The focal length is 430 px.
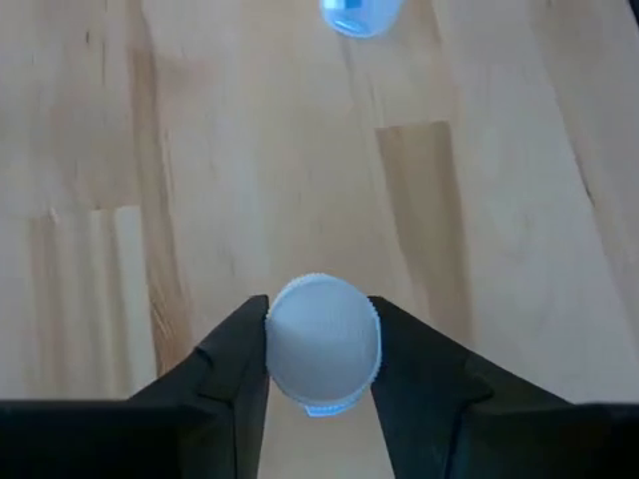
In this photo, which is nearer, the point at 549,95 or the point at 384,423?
the point at 384,423

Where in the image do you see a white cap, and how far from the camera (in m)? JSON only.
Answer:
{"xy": [321, 338], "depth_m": 0.089}

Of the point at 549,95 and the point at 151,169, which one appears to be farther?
the point at 549,95

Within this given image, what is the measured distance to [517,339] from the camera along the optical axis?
0.166 m

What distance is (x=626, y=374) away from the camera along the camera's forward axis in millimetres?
169

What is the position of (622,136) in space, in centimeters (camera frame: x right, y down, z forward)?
(12.8, -4.4, 19.2)

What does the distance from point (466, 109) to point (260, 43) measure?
0.090 meters

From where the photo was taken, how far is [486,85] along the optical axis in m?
0.188

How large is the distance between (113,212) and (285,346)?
9.9 centimetres

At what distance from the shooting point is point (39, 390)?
136mm

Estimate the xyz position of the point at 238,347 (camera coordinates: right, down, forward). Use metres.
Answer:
(-0.014, 0.019, 0.074)

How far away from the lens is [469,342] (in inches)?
6.40

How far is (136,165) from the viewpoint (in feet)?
0.516

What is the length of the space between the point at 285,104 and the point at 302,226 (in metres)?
0.051

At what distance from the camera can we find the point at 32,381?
136mm

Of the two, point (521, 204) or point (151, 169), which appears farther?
point (521, 204)

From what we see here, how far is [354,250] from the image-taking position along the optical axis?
0.163m

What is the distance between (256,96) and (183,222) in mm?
59
